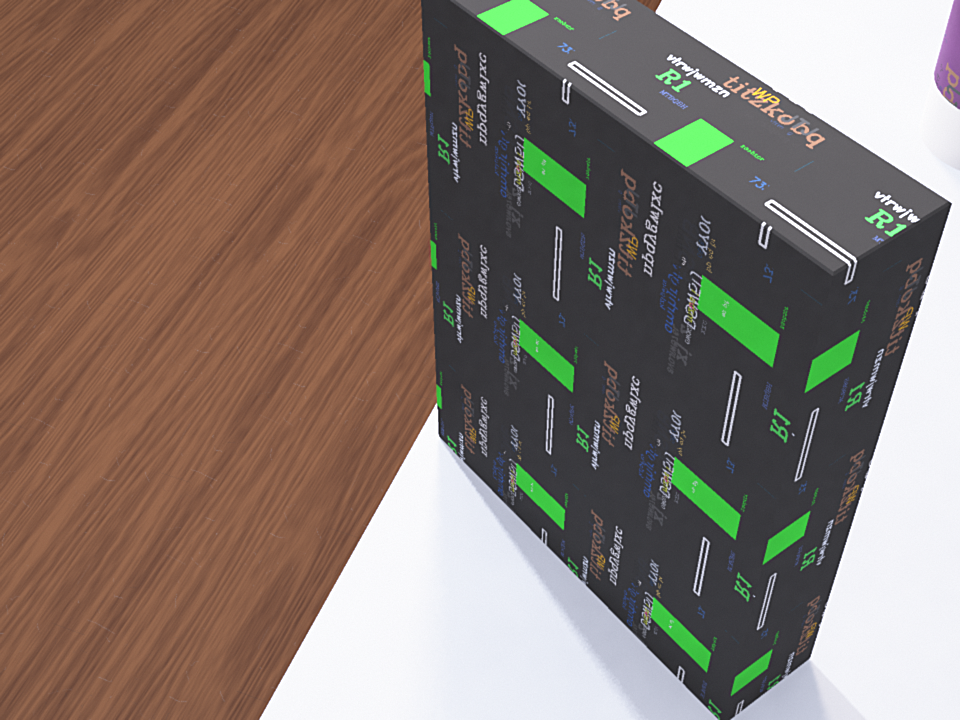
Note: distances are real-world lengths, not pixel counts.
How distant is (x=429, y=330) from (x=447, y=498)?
4.428ft

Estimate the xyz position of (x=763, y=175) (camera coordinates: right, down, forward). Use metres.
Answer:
(0.089, -0.058, 0.442)

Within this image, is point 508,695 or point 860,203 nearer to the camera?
point 860,203

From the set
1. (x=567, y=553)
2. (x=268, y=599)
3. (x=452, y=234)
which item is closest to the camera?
(x=452, y=234)

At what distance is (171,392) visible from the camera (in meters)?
1.950

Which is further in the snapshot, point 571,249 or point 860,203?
point 571,249

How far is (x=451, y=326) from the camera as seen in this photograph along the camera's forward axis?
0.641 metres

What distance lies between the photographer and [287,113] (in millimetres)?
2394

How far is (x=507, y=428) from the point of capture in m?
0.642

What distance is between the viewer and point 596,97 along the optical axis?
0.470 m

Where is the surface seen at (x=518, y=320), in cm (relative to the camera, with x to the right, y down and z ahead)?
(1.6, -1.7, 58.5)

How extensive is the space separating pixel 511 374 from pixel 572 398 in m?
0.045

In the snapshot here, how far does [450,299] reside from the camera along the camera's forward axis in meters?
0.629

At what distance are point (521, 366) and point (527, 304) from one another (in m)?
0.039

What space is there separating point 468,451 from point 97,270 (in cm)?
155.3

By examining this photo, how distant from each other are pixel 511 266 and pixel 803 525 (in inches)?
6.08

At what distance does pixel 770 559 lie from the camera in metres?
0.518

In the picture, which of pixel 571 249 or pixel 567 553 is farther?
pixel 567 553

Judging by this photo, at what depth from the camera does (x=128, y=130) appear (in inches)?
93.01

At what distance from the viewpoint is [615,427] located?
1.834 ft

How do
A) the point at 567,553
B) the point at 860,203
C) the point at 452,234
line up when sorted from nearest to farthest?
the point at 860,203 < the point at 452,234 < the point at 567,553

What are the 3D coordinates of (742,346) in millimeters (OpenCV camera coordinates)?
(87, -4, 463)

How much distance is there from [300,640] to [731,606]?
3.907ft
